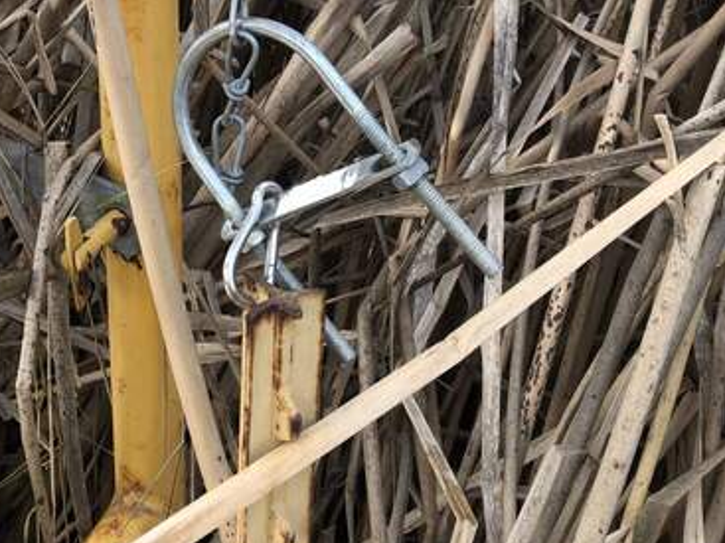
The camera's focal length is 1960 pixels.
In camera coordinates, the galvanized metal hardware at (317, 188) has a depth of 31.2 inches.
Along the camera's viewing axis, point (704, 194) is 40.8 inches out.
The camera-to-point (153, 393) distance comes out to 43.6 inches.
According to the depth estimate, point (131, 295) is 43.1 inches from the camera.
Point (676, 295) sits 40.1 inches from the camera.
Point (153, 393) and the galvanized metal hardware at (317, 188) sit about 14.0 inches from each other.
